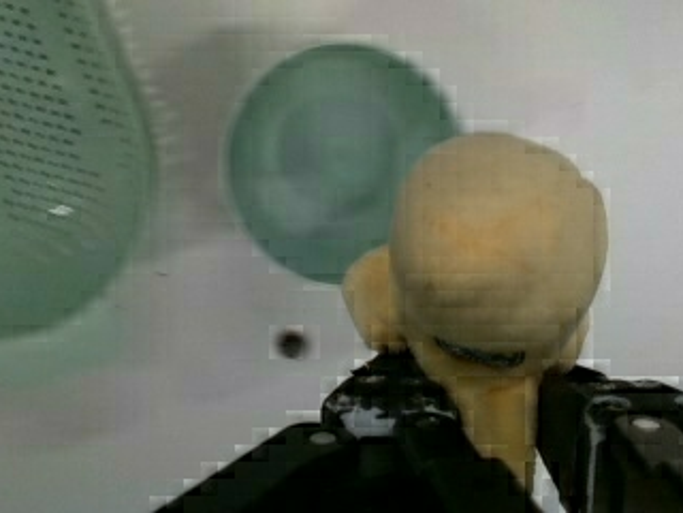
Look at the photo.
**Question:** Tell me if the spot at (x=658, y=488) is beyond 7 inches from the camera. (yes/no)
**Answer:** no

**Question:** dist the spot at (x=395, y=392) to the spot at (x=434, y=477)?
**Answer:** about 1.7 inches

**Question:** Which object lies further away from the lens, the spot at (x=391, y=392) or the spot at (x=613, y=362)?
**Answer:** the spot at (x=613, y=362)

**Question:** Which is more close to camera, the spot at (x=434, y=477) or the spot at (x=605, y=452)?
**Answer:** the spot at (x=434, y=477)

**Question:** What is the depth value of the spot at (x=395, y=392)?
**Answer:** about 5.1 inches

